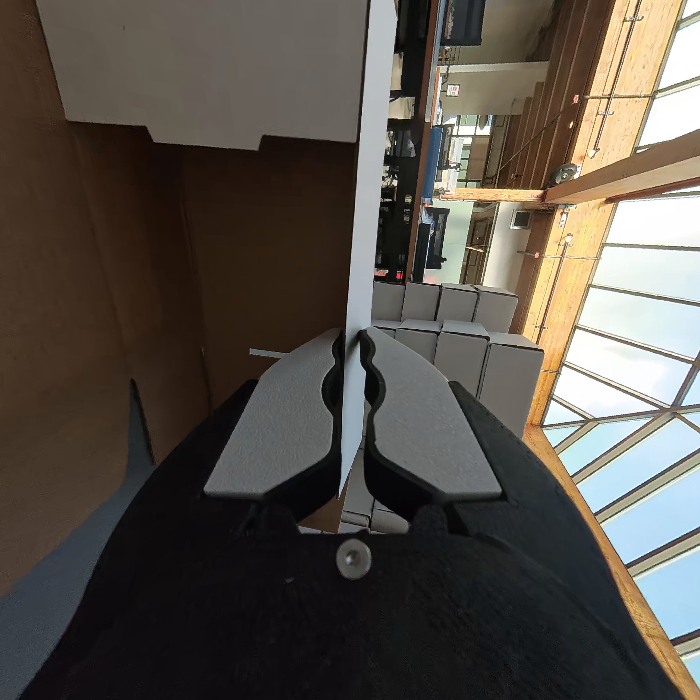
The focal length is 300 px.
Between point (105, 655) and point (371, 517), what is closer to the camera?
point (105, 655)

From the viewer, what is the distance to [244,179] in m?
0.141

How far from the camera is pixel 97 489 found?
13.3cm

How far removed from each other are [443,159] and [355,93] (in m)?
3.980

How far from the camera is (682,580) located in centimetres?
354.8

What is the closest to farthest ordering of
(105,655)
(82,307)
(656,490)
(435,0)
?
(105,655), (82,307), (435,0), (656,490)

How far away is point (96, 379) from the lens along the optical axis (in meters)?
0.124

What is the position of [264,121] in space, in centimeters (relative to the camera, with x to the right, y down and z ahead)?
(-2.4, -6.6, 8.7)

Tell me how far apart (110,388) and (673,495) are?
21.168 ft

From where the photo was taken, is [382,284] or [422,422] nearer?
[422,422]

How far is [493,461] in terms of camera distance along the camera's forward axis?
0.229ft

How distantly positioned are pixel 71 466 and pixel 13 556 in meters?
0.030

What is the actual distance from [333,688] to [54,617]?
0.158 meters

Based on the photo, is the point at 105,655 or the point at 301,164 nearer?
the point at 105,655

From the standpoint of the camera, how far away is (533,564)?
52 millimetres

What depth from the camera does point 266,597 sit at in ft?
0.150

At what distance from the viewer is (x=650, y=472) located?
4.538m

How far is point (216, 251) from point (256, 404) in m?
0.107

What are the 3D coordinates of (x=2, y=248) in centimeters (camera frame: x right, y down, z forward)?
(-10.4, -3.1, 9.1)

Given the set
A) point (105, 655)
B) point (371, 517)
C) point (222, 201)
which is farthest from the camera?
point (371, 517)

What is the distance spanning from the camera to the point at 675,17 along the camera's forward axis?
437.7 centimetres

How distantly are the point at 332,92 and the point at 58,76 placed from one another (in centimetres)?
9.0

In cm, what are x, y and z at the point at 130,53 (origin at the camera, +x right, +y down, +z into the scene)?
(-6.4, -8.6, 8.8)
